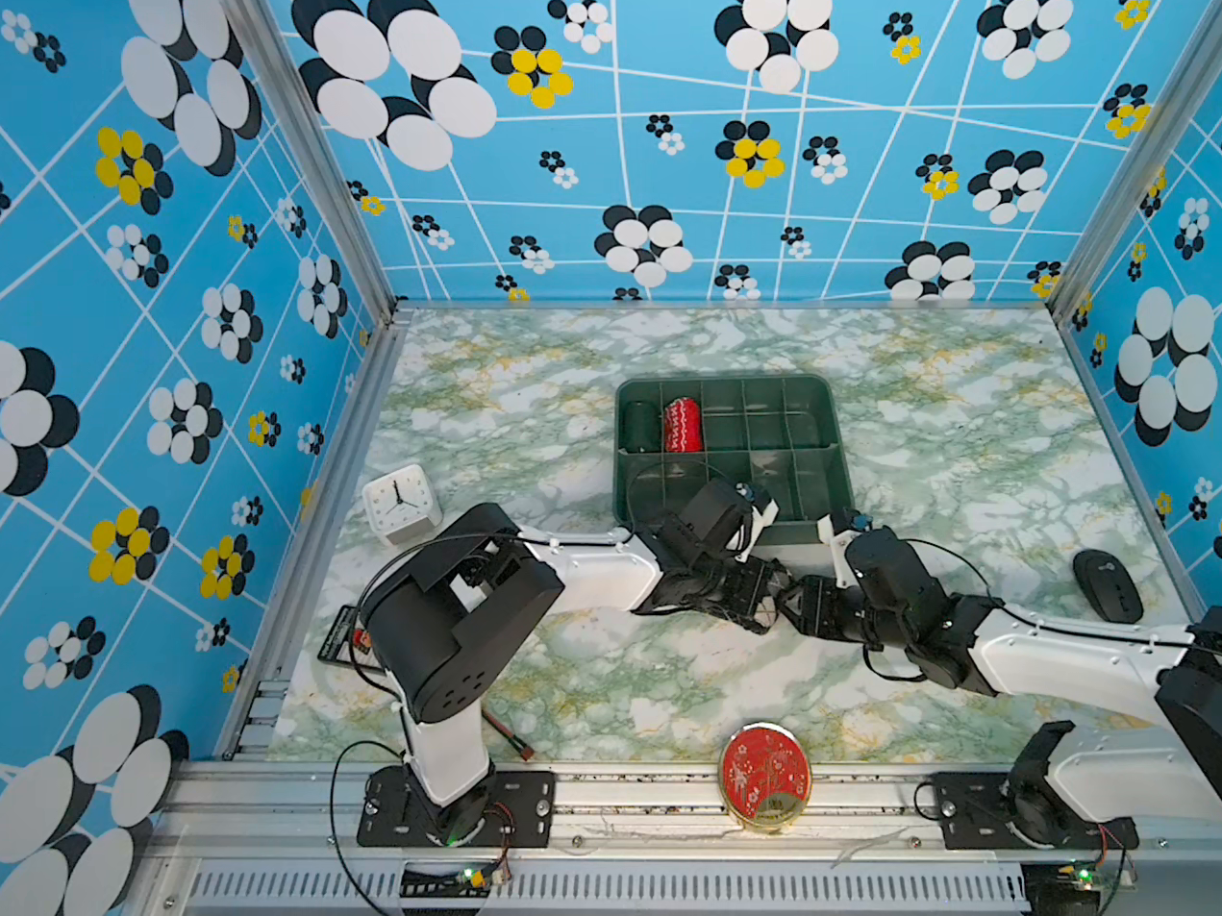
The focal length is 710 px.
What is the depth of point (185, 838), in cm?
74.2
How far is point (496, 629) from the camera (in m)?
0.473
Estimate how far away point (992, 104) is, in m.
0.981
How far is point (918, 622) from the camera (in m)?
0.682
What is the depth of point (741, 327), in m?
1.192
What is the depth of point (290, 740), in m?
0.800
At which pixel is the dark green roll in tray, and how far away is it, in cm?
(640, 422), 100.7 cm
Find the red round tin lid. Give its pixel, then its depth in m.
(767, 771), 0.745 m
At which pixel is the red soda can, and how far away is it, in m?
(684, 418), 1.006 m
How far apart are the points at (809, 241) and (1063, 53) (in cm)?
42.9
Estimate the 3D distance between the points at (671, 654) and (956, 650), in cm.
35.7
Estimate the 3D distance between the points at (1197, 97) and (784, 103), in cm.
53.6
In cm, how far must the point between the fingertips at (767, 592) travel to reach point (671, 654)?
14.2
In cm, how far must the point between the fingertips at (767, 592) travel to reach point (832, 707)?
14.8
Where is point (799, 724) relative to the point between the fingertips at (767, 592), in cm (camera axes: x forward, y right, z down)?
-8.7, 2.5, 12.3
